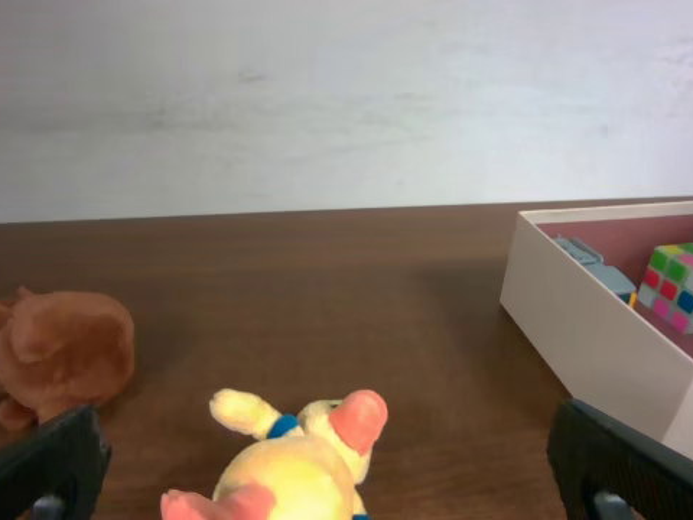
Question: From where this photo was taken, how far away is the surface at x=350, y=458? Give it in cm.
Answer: 24.7 cm.

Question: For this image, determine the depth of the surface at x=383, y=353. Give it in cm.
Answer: 37.3 cm.

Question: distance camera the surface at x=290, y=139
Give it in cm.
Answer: 56.1 cm.

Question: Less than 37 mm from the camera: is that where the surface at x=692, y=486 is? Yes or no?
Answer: No.

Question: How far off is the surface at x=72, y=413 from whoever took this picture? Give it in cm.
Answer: 8.4 cm.

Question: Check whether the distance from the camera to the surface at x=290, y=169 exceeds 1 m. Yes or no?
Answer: No.

